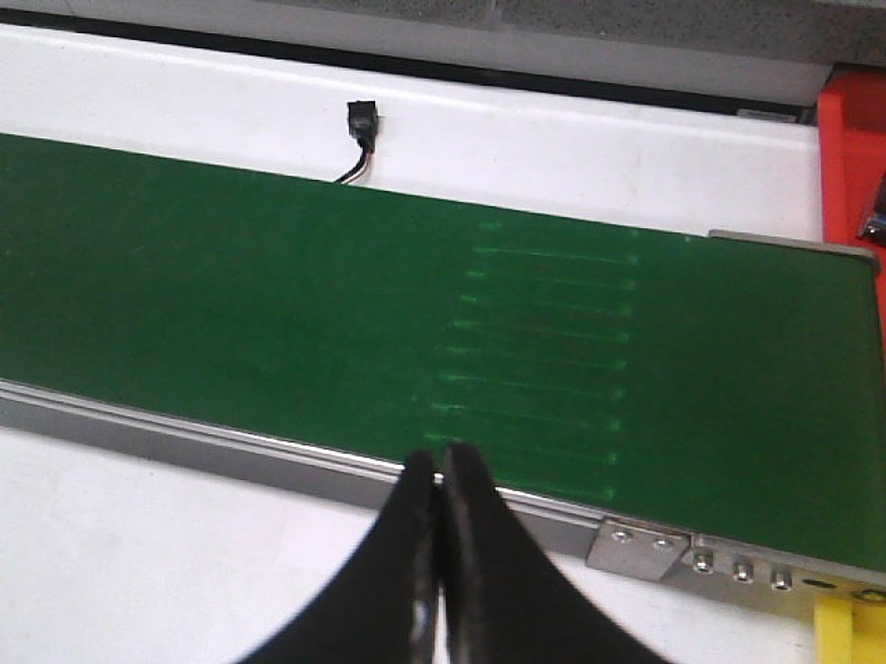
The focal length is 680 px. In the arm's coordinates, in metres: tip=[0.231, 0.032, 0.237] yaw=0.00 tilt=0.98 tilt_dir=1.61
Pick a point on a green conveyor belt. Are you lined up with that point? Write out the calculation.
Green conveyor belt: at (684, 381)
Spot straight below the gripper: (485, 662)
Offset right in the image ≈ 0.091 m
Offset up in the image ≈ 0.108 m
Image right, in the arm's axes = (cos(yaw), sin(yaw)) = (cos(0.00), sin(0.00)) = (1.000, 0.000)
Image up, in the arm's axes = (-sin(yaw), cos(yaw)) = (0.000, 1.000)
Move = offset right × image right + offset up × image up = 0.091 × (1.000, 0.000) + 0.108 × (0.000, 1.000) = (0.091, 0.108) m
Goal = tip + move = (0.231, 0.032) + (0.091, 0.108) = (0.322, 0.140) m
Distance to move = √(0.091² + 0.108²) = 0.141 m
Lined up (within 0.02 m)? 0.141 ≥ 0.02, so no
